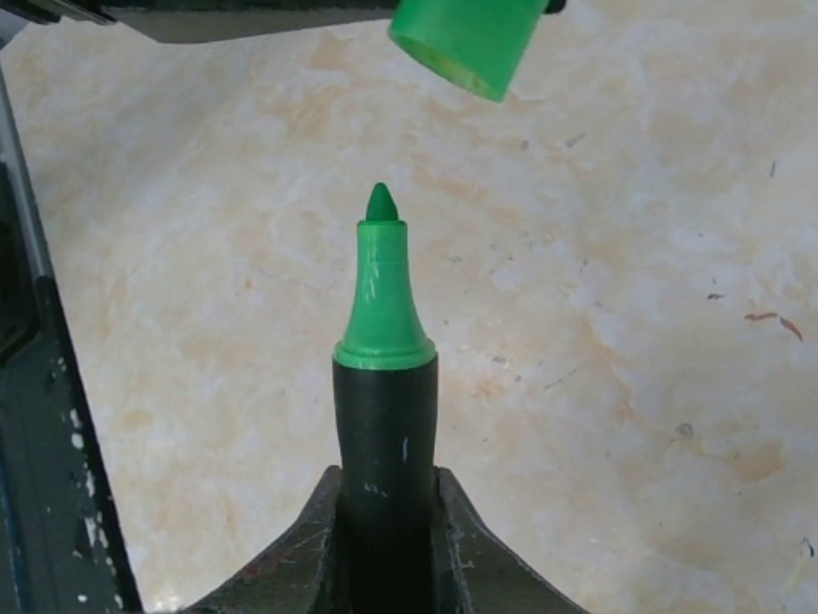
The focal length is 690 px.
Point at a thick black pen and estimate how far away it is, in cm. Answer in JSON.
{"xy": [385, 350], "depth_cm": 10.0}
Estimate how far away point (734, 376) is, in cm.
26.8
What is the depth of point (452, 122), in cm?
37.2
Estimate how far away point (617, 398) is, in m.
0.28
